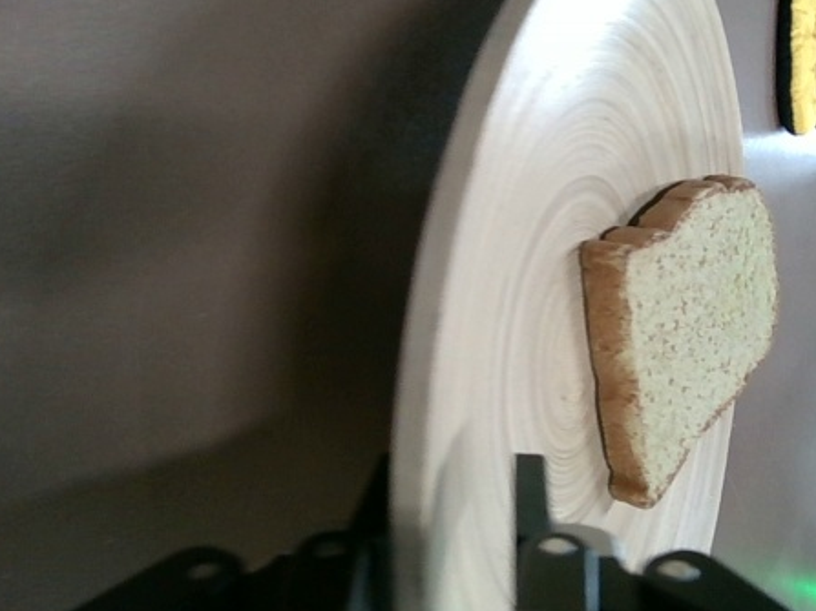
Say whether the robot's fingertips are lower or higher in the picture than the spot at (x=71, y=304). The robot's fingertips are lower in the picture.
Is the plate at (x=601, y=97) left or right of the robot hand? That's right.
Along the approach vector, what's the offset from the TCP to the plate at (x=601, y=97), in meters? 0.099 meters ahead.
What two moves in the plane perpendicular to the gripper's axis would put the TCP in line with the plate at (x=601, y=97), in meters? You'd move 0.044 meters to the right and 0.111 meters up.
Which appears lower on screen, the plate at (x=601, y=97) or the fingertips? In the 2D image, the fingertips appear lower than the plate at (x=601, y=97).
